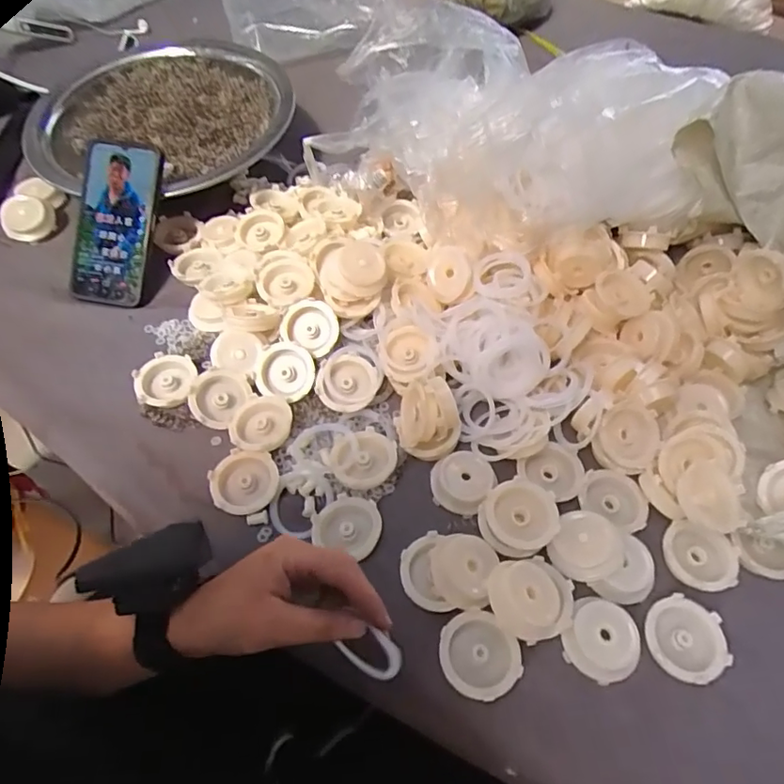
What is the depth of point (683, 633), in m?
0.38
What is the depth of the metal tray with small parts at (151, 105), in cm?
65.7
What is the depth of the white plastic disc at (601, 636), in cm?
38.3
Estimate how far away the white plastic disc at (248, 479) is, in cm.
44.8
